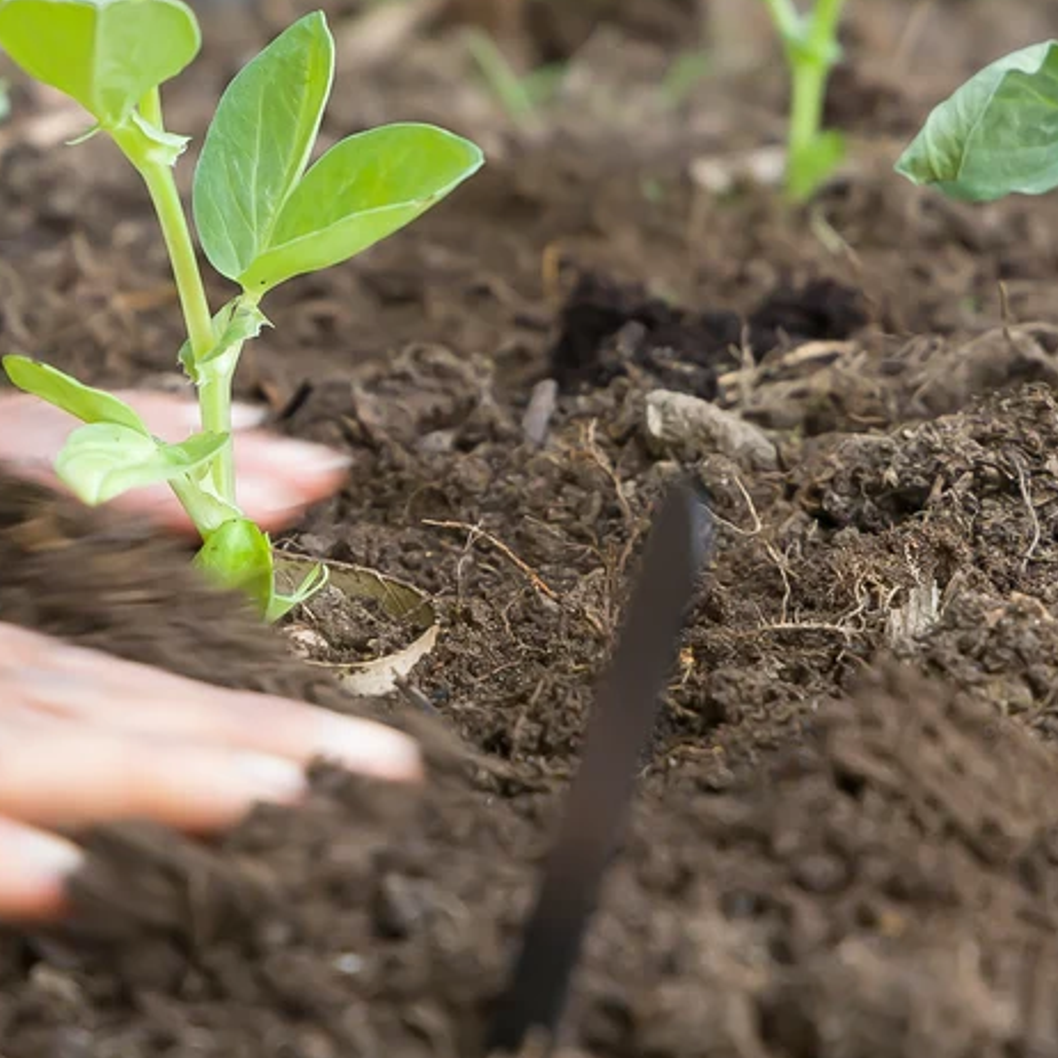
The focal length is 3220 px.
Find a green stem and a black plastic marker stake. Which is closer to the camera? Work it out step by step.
Green stem: at (191, 294), depth ≈ 51.8 cm
Black plastic marker stake: at (608, 770), depth ≈ 45.4 cm
Compare the depths: 45.4 < 51.8
Closer to the camera: black plastic marker stake
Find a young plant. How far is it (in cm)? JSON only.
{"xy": [149, 46], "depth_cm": 48.3}
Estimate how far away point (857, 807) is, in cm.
47.7
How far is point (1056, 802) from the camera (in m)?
0.481
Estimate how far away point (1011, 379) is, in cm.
58.0
